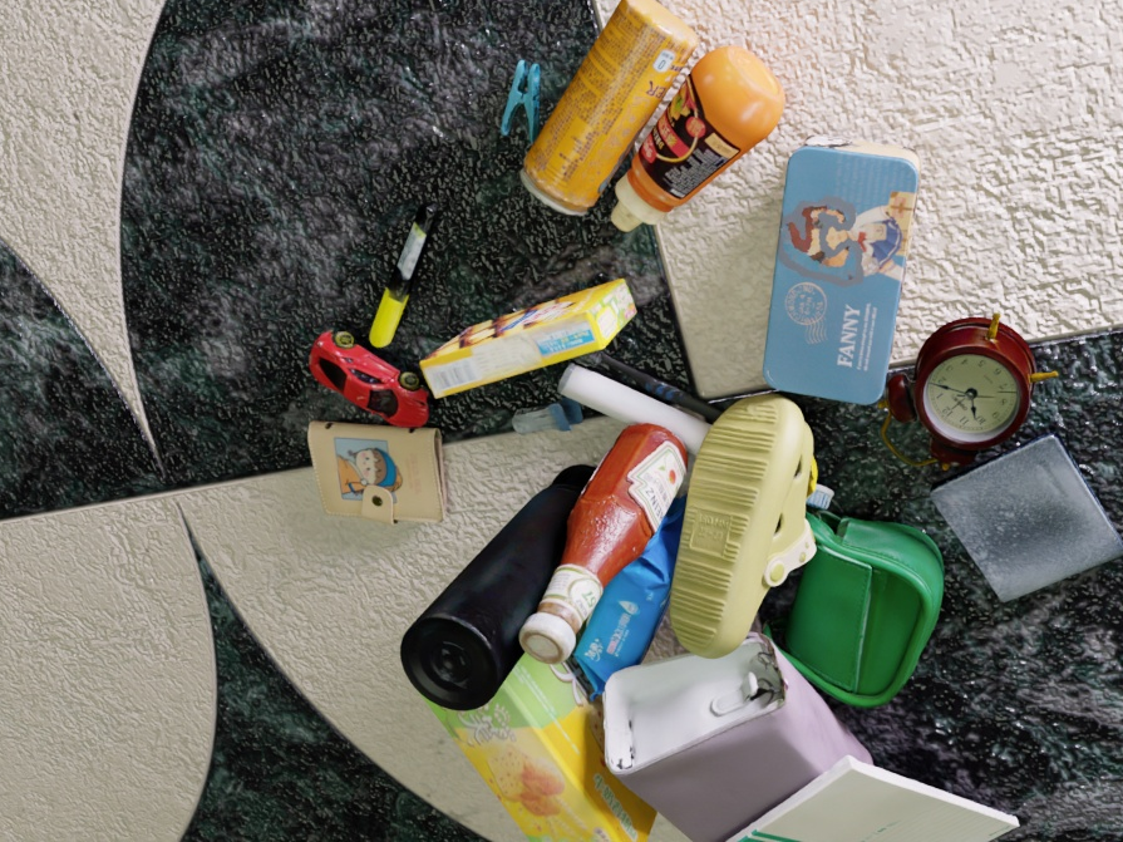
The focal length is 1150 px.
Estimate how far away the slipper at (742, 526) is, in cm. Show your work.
Edge pixels: (767, 394), (723, 656)
Actual size parallel to the image plane ≈ 18.9 cm
Size in pixels = √((767 − 723)² + (656 − 394)²) = 266 px
Distance from the camera = focal length × actual size ÷ size in pixels = 1150 × 18.9 ÷ 266 = 81.7 cm
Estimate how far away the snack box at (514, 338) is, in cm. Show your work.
Edge pixels: (422, 374), (635, 306)
Actual size parallel to the image plane ≈ 16.2 cm
Size in pixels = √((635 − 422)² + (374 − 306)²) = 224 px
Distance from the camera = focal length × actual size ÷ size in pixels = 1150 × 16.2 ÷ 224 = 83.2 cm
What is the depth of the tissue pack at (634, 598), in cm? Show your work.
Edge pixels: (685, 496), (585, 691)
Actual size parallel to the image plane ≈ 16.9 cm
Size in pixels = √((685 − 585)² + (691 − 496)²) = 219 px
Distance from the camera = focal length × actual size ÷ size in pixels = 1150 × 16.9 ÷ 219 = 88.7 cm
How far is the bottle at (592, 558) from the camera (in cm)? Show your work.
Edge pixels: (665, 430), (534, 658)
Actual size parallel to the image plane ≈ 18.0 cm
Size in pixels = √((665 − 534)² + (658 − 430)²) = 263 px
Distance from the camera = focal length × actual size ÷ size in pixels = 1150 × 18.0 ÷ 263 = 78.7 cm
